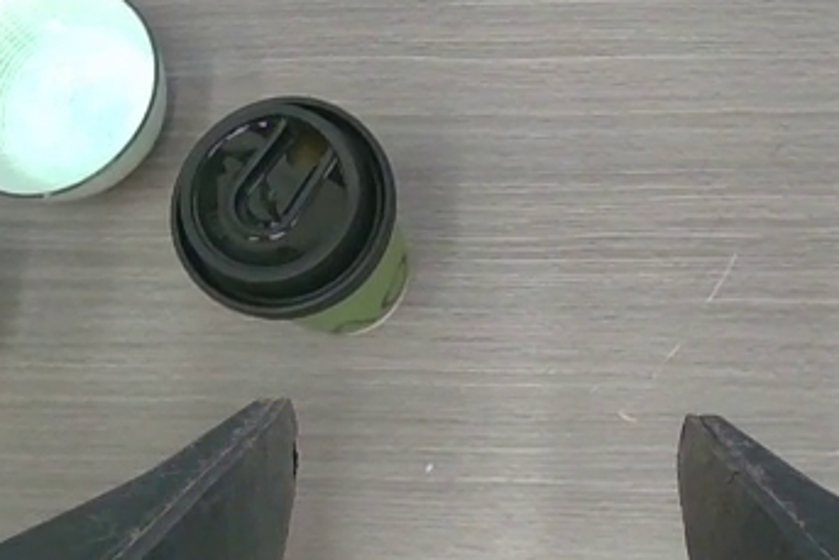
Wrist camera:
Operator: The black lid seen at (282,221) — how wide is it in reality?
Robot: around 8.2 centimetres
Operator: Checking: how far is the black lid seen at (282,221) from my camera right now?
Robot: around 35.9 centimetres
